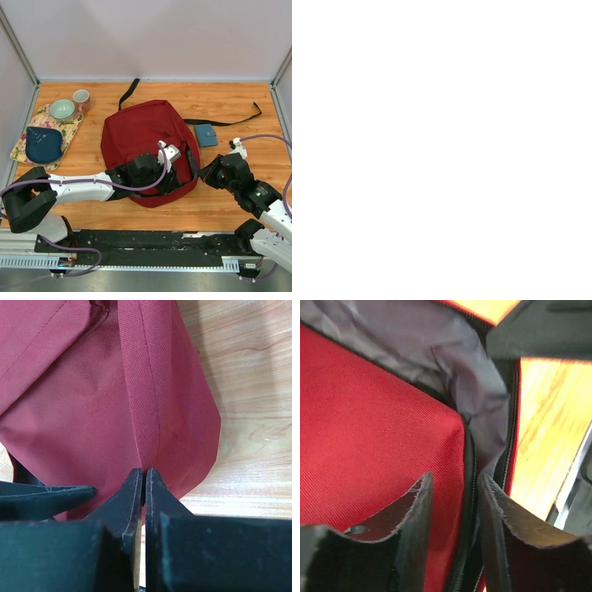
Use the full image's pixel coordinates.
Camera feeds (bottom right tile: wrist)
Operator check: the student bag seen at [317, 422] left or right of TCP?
Left.
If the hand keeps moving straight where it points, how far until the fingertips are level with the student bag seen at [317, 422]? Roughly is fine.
3 centimetres.
